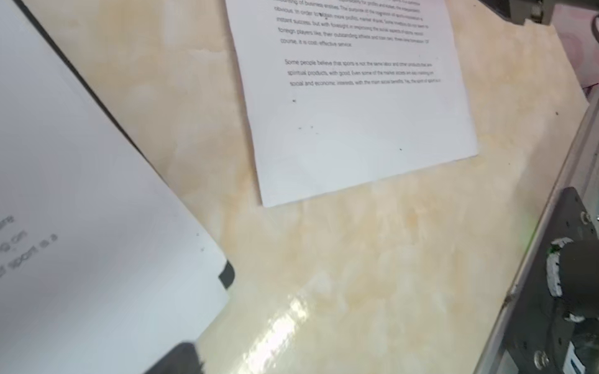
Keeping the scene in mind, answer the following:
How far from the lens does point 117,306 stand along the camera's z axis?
19.5cm

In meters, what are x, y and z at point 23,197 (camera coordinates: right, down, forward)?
(-0.097, 0.002, 0.185)

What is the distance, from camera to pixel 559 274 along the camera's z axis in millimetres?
335

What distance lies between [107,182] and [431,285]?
19.8cm

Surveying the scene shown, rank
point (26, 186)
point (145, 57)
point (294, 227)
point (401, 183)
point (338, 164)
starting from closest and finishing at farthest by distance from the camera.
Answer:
1. point (26, 186)
2. point (145, 57)
3. point (294, 227)
4. point (338, 164)
5. point (401, 183)

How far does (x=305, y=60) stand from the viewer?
25.7cm

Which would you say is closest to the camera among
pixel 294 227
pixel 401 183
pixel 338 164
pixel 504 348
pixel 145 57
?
pixel 145 57

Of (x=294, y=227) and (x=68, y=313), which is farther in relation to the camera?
(x=294, y=227)

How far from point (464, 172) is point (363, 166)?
0.105 meters

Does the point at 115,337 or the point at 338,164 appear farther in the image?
the point at 338,164

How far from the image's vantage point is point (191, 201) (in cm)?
21.5

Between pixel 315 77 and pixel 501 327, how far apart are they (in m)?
0.229

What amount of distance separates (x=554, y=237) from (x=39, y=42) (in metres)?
0.393

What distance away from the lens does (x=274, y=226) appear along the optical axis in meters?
0.234

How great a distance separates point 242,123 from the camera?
0.232 m

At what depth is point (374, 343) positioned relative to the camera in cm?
25.5

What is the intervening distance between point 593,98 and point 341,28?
0.428 m

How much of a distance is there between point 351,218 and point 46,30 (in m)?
0.167

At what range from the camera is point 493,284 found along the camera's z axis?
318 mm

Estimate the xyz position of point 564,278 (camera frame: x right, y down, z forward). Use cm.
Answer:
(22.8, 7.6, 33.1)

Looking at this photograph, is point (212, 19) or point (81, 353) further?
point (212, 19)

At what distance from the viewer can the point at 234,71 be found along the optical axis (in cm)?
23.4

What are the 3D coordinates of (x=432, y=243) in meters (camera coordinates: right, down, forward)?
(0.095, 0.038, 0.291)
